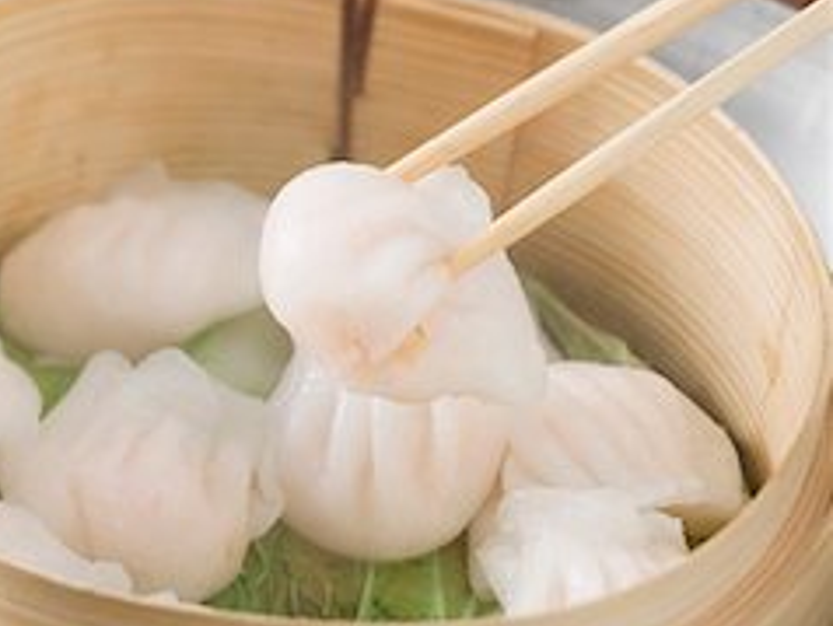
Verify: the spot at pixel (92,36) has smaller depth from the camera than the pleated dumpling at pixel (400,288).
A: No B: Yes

A

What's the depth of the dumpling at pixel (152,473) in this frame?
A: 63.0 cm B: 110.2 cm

A

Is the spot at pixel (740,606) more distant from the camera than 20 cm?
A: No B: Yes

B

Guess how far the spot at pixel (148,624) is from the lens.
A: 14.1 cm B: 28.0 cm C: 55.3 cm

C

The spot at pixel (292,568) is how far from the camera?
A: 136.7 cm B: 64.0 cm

B

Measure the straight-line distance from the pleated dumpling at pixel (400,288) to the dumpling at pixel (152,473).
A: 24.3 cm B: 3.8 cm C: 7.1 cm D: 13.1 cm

C

